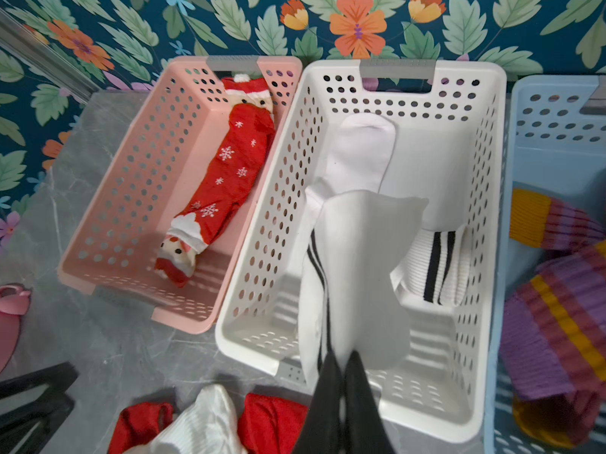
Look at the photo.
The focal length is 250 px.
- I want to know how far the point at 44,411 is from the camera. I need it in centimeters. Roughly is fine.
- I'd estimate 19cm.
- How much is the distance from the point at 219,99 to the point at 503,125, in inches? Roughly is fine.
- Around 15in.
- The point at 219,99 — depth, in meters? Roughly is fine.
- About 0.40m.
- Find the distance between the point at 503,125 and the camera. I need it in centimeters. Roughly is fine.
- Looks like 20cm.
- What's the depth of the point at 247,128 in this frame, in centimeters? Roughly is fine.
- Looks like 37cm.
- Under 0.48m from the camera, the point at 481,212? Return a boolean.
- true
